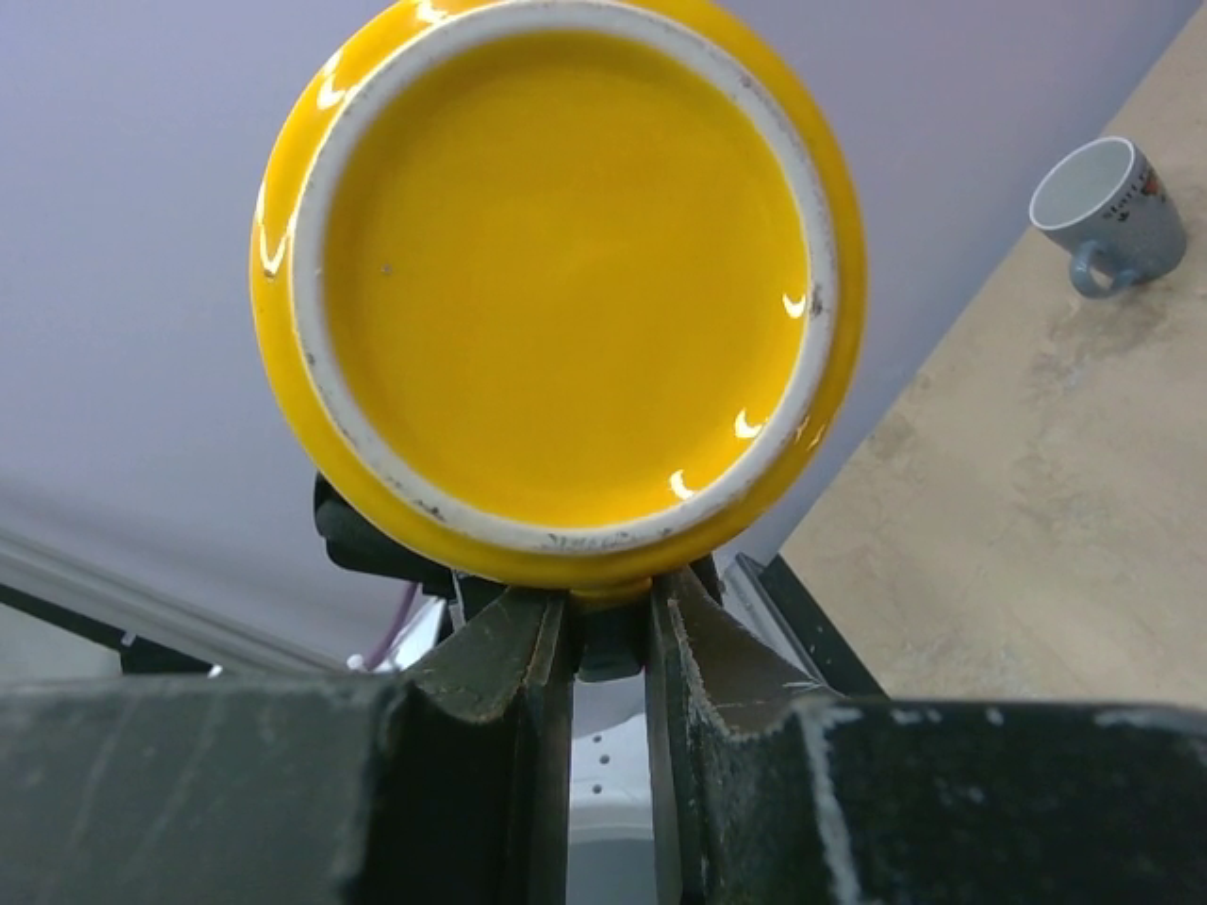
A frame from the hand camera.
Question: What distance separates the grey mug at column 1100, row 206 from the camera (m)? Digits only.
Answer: 0.46

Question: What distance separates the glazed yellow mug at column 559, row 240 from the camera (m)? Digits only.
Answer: 0.09

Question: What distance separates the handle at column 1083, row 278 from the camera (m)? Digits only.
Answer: 0.47

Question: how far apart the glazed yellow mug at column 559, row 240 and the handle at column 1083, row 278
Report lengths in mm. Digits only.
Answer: 499

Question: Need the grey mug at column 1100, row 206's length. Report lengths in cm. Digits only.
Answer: 10

